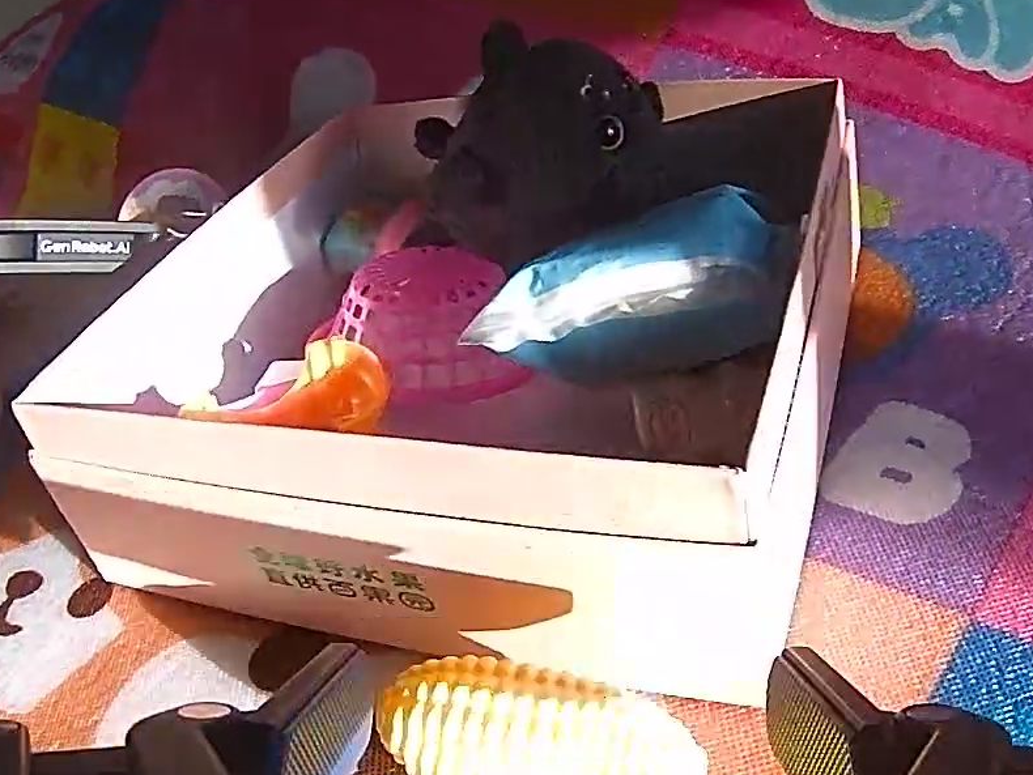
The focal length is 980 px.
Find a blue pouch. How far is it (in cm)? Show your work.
Pixel: (685, 285)
Edge pixels: (508, 357), (796, 242)
Size in pixels = √((796 - 508)² + (357 - 242)²) = 310 px
Physical size ≈ 7.5 cm
Distance from the camera = focal length · physical size / size in pixels = 980 · 7.5 / 310 = 23.7 cm
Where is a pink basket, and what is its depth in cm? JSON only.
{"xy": [409, 303], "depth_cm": 29.7}
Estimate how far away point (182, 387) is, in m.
0.295
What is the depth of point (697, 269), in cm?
22.4
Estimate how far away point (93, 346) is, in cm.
25.5
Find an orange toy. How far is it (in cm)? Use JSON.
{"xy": [344, 386], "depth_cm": 26.3}
